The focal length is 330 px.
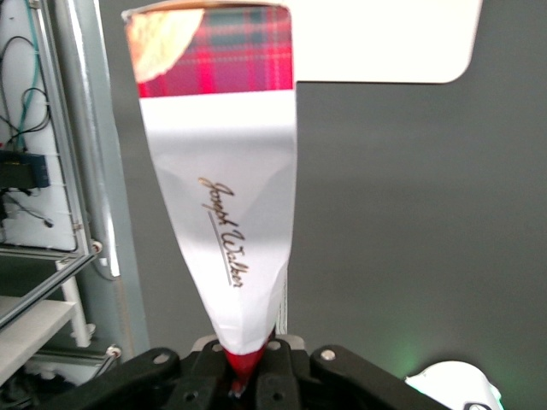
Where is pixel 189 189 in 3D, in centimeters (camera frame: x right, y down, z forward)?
(-2.2, -0.5, 8.5)

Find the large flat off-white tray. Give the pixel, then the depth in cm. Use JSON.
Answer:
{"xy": [385, 38], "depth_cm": 50.7}

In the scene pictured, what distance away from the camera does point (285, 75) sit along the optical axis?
76 mm

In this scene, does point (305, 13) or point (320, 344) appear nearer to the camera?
point (305, 13)

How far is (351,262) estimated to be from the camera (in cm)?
64.1

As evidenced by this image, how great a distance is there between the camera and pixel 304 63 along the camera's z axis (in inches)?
20.72

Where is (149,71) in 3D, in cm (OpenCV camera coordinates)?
(-2.9, -3.2, 7.5)

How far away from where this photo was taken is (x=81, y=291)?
1.371m

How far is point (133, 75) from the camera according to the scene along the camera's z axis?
556 mm

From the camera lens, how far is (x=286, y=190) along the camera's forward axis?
8.8cm

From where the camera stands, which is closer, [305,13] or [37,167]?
[305,13]

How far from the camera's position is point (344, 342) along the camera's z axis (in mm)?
701

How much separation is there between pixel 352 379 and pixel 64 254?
1386 millimetres

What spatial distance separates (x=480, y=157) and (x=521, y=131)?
69mm

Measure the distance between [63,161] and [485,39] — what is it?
1.178m

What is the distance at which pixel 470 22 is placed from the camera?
48.0 cm

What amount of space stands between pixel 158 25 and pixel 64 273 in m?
1.327

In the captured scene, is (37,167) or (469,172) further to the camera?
(37,167)

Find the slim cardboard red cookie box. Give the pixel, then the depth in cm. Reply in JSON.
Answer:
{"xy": [218, 179], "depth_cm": 8.3}
